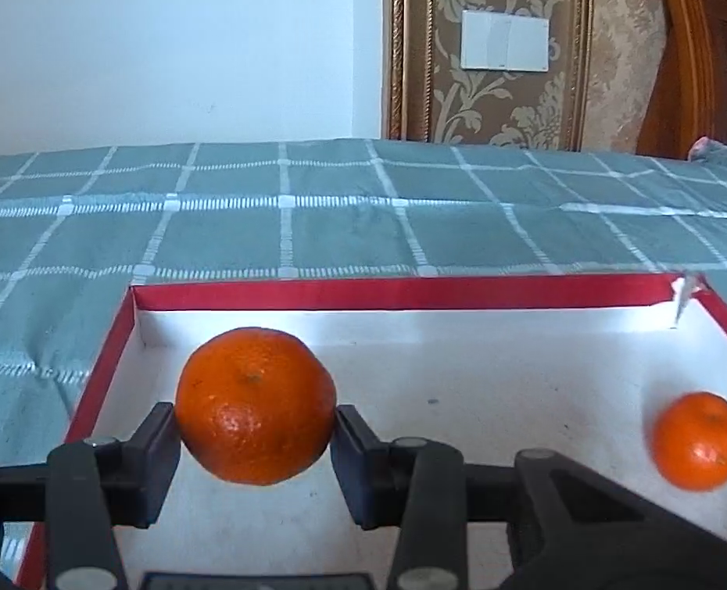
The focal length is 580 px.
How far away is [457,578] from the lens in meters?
0.07

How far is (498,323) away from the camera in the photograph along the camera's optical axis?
30.1 centimetres

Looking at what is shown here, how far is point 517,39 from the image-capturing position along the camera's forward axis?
2.775ft

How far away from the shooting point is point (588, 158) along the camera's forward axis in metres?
0.63

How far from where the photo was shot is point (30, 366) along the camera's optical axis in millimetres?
257

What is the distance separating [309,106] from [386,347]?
25.50 inches

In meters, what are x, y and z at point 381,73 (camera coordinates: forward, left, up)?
(0.783, -0.032, 0.311)

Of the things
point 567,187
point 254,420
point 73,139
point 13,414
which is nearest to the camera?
point 254,420

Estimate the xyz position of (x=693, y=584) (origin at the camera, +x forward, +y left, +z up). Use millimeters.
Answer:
(58, -43, -36)

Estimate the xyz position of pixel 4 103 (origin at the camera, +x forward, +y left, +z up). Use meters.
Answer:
(0.664, 0.489, 0.268)

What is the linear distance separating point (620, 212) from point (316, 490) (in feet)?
1.33

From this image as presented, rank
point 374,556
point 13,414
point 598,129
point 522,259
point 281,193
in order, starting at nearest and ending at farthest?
point 374,556
point 13,414
point 522,259
point 281,193
point 598,129

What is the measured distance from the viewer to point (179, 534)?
0.614ft

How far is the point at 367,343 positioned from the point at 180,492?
0.404 feet

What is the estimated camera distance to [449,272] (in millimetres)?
378

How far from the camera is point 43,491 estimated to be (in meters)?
0.08

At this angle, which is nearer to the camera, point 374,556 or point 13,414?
point 374,556

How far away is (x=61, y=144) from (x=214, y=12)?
0.29 m

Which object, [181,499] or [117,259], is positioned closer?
[181,499]

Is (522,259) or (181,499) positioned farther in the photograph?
(522,259)

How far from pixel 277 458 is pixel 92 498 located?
2.28 inches

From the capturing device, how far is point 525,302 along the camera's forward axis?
0.988 feet

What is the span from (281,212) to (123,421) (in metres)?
0.25
